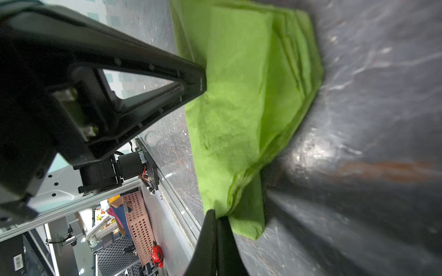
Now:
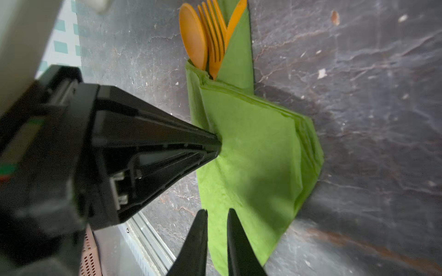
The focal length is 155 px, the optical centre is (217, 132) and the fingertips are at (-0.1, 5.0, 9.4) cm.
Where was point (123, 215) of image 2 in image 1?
[95, 148]
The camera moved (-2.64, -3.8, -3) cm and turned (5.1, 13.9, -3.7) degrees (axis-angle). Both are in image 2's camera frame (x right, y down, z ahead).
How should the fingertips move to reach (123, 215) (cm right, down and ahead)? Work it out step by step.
Same point in image 1: (95, 148)
Lens distortion: small
With the camera's turn undone = (95, 148) rotated by (-5.1, -13.9, 3.7) degrees = (14, 157)
Shift in x = 14 - 123 = -109 px
Pixels from centre = 14 - 217 = -203 px
Depth = (focal length · move right - pixels from centre · move ahead) / shift = (155 · (-2.64) - (-203) · (-3)) / (-109) = (-409.2 - 609) / (-109) = -1018.2 / (-109) = 9.3 cm
Right of the camera ≈ -5.7 cm
Down from the camera ≈ 4.7 cm
From the fingertips = (right, down, depth) - fingertips = (-5.7, 4.7, 9.3) - (-0.1, 5.0, 9.4) = (-5.6, -0.3, -0.1) cm
Between the fingers? no
